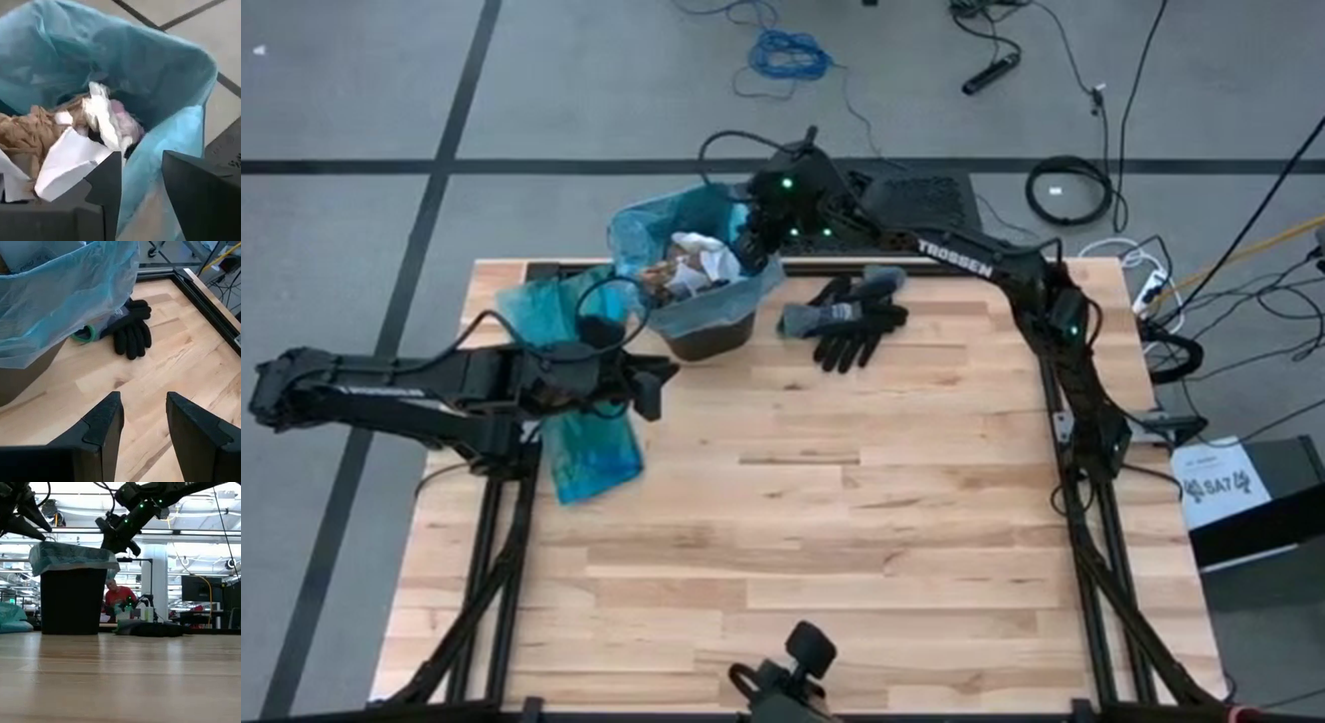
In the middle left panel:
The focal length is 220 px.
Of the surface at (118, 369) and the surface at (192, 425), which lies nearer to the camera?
surface at (192, 425)
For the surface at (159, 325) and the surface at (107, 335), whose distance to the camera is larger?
surface at (159, 325)
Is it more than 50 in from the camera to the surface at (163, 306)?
no
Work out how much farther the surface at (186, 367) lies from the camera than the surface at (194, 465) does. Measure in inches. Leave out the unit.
16.7
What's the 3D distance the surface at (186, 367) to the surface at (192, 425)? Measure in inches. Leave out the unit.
17.5
